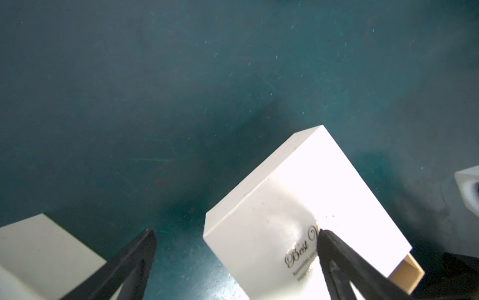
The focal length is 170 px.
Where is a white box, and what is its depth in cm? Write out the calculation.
Pixel: (305, 192)
Opposite edges: (236, 281), (366, 186)
Size in pixels = √((366 - 236)² + (281 - 186)²) = 161 px
Actual size ≈ 8.7 cm
Depth = focal length × actual size / size in pixels = 170 × 8.7 / 161 = 9.2 cm
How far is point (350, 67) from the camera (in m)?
0.141
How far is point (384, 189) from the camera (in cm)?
13.8
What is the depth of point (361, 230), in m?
0.095
